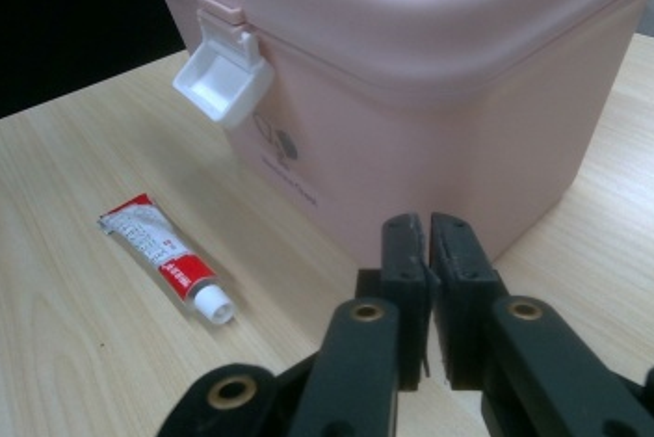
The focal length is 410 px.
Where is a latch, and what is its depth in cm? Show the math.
Pixel: (220, 75)
Opposite edges: (205, 112), (242, 29)
Size in pixels = sqrt((242 - 205)^2 + (112 - 29)^2) = 91 px
Physical size: about 3.6 cm
Depth = focal length * physical size / size in pixels = 410 * 3.6 / 91 = 16.2 cm
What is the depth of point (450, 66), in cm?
10.8
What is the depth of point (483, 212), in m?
0.171
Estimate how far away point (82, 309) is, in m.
0.220
